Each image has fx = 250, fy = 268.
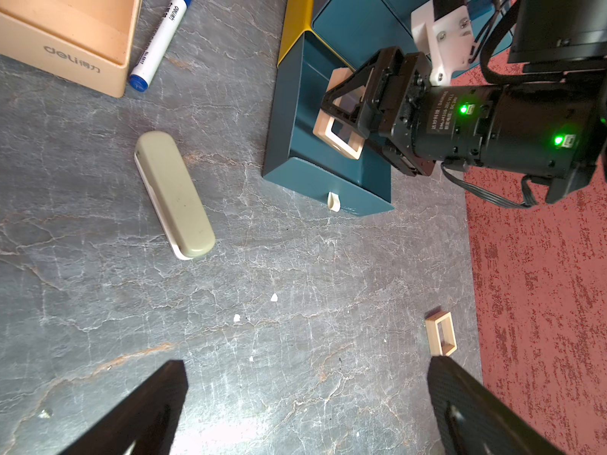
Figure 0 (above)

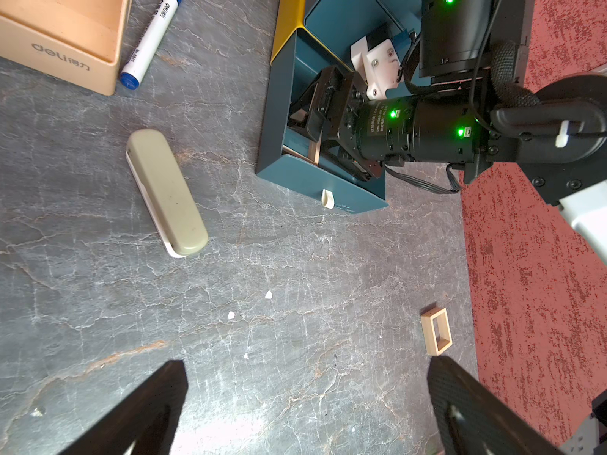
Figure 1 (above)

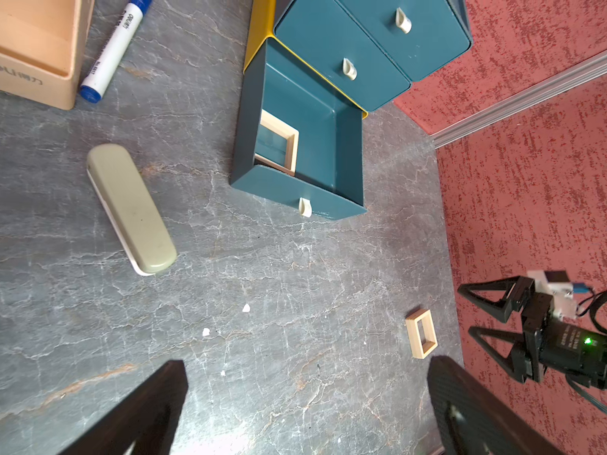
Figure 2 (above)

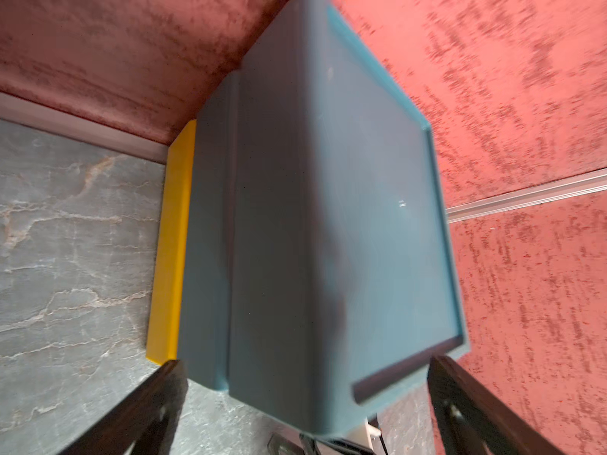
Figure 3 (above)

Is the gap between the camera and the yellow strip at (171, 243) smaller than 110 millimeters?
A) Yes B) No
B
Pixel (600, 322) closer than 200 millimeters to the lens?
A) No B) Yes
A
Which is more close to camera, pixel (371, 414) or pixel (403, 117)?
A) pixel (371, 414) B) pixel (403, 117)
A
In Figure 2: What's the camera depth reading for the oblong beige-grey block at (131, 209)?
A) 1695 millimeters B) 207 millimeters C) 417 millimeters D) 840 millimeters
B
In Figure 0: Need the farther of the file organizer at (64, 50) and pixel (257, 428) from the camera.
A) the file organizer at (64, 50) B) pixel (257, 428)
B
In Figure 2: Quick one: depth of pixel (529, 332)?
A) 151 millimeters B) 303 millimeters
B
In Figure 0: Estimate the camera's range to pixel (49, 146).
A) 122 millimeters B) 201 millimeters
B
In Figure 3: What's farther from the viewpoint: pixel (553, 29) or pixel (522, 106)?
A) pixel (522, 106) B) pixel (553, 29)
A
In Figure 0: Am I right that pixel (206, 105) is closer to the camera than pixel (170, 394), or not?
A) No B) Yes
A
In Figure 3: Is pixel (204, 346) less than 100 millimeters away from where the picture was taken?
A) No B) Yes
A
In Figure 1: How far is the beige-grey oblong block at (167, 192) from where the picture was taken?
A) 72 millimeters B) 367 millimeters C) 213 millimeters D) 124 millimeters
C
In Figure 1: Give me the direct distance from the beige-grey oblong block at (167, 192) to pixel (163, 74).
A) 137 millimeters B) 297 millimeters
A
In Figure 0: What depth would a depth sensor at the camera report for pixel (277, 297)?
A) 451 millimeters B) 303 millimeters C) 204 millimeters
B
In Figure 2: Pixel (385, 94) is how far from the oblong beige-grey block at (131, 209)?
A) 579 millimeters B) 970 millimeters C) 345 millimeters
C
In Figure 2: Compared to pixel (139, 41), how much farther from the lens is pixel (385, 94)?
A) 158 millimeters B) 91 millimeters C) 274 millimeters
B
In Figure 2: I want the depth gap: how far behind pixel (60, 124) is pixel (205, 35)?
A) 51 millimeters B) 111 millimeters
B
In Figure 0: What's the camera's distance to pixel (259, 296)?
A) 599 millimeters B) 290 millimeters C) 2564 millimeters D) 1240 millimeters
B
